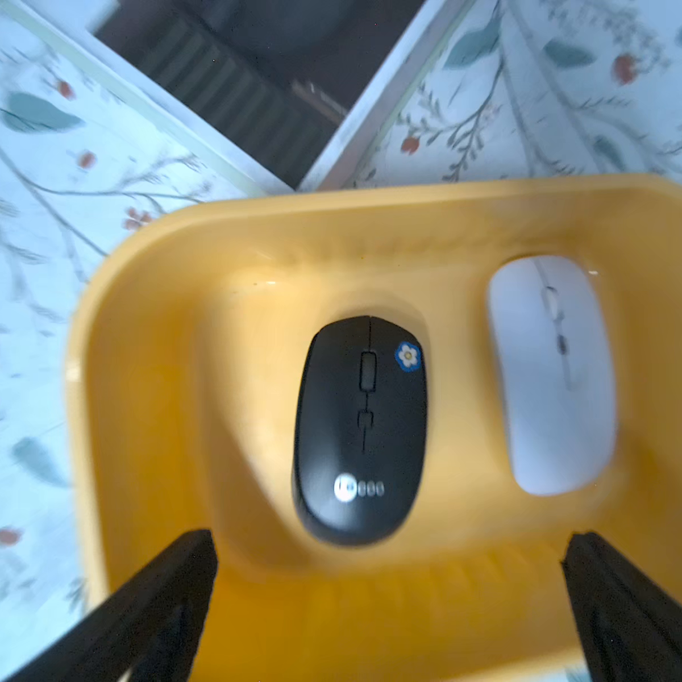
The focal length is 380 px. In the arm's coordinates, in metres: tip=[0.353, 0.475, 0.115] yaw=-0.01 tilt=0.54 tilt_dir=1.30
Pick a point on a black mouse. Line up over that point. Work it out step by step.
Black mouse: pixel (361, 431)
Where the gripper would land: (375, 476)
Gap right in the picture ≈ -0.006 m
Gap up in the picture ≈ 0.016 m
Picture right, in the arm's axes = (cos(yaw), sin(yaw)) = (cos(-0.01), sin(-0.01)) = (1.000, -0.010)
Picture up, in the arm's axes = (-sin(yaw), cos(yaw)) = (0.010, 1.000)
Move = gap right × picture right + gap up × picture up = -0.006 × (1.000, -0.010) + 0.016 × (0.010, 1.000) = (-0.006, 0.016) m
Goal = tip + move = (0.353, 0.475) + (-0.006, 0.016) = (0.347, 0.491) m
Length of the move = √((-0.006)² + 0.016²) = 0.017 m
Lined up already (within 0.02 m)? 0.017 < 0.02, so yes
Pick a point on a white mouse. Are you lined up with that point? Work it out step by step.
White mouse: pixel (554, 378)
Where the gripper would land: (375, 476)
Gap right in the picture ≈ 0.085 m
Gap up in the picture ≈ 0.036 m
Picture right, in the arm's axes = (cos(yaw), sin(yaw)) = (cos(-0.01), sin(-0.01)) = (1.000, -0.010)
Picture up, in the arm's axes = (-sin(yaw), cos(yaw)) = (0.010, 1.000)
Move = gap right × picture right + gap up × picture up = 0.085 × (1.000, -0.010) + 0.036 × (0.010, 1.000) = (0.085, 0.035) m
Goal = tip + move = (0.353, 0.475) + (0.085, 0.035) = (0.438, 0.510) m
Length of the move = √(0.085² + 0.035²) = 0.092 m
Lined up (within 0.02 m)? 0.092 ≥ 0.02, so no
